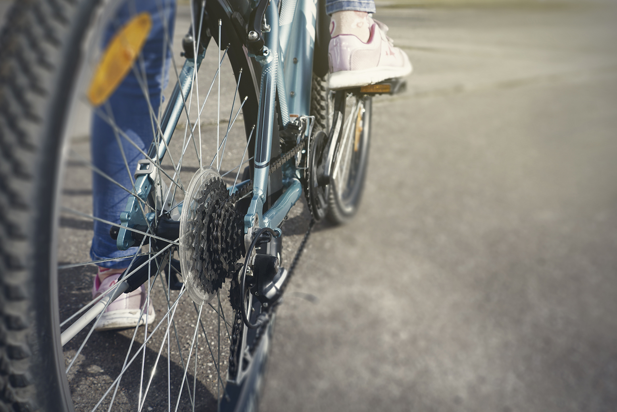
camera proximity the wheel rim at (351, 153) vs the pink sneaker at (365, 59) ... The pink sneaker
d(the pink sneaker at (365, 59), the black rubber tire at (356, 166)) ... 49.5 cm
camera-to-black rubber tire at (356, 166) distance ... 142.2 cm
